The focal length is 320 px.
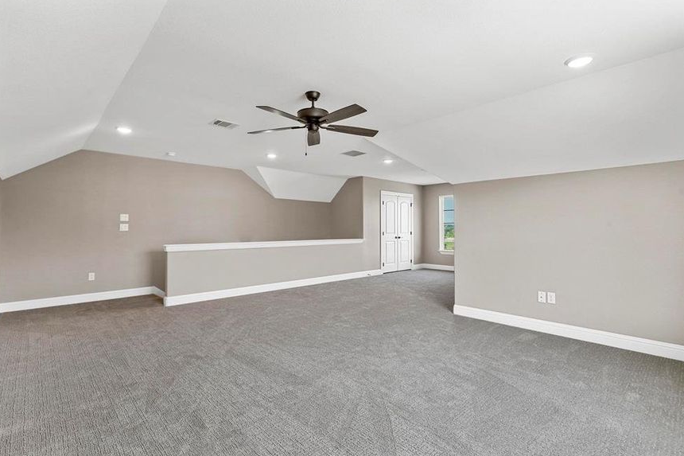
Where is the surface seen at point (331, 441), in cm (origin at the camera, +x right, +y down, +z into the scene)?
(-6, 121, 180)

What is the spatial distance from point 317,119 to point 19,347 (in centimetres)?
375

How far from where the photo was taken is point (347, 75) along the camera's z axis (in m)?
2.59

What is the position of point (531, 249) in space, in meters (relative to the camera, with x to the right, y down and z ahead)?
(2.29, 0.26, 3.86)

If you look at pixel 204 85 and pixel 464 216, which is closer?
pixel 204 85

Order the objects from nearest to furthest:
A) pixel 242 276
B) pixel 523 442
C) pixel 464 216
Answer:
pixel 523 442 → pixel 464 216 → pixel 242 276

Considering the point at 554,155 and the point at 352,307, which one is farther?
the point at 352,307

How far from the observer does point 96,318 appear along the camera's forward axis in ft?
13.8

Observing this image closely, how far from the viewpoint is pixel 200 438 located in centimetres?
183

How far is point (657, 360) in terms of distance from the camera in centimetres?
293

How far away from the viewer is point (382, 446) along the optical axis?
1.75 m

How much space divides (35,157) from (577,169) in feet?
21.3

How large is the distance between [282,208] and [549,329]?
5.80 meters

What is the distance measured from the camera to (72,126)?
3.38 m

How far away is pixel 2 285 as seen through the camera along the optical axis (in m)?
4.52

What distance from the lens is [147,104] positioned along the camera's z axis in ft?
10.7

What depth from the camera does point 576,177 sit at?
3.55m

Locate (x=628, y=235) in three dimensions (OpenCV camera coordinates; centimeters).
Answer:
(289, 7, 321)

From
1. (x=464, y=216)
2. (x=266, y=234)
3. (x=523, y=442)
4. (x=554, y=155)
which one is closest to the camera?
(x=523, y=442)

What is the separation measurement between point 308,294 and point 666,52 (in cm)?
510

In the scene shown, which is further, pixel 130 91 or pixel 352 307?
pixel 352 307

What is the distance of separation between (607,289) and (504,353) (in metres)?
1.36

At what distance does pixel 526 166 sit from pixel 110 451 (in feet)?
14.4
